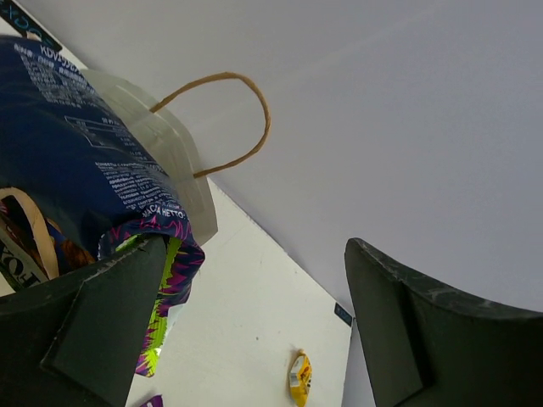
How far off is point [366, 354] from whoever took this picture, in mm?
=> 119
What's the camera-distance offset of point [506, 99] beyond point [126, 338], in mm?
=> 287
Depth to point [14, 25], please. Report lengths in mm.
=> 460
What's the camera's distance to point [52, 89], in mm?
=> 165
From where this photo was taken, how far away is point [464, 181], in mm?
=> 510
What distance separates point [460, 283] from the camera, in mm?
=> 728
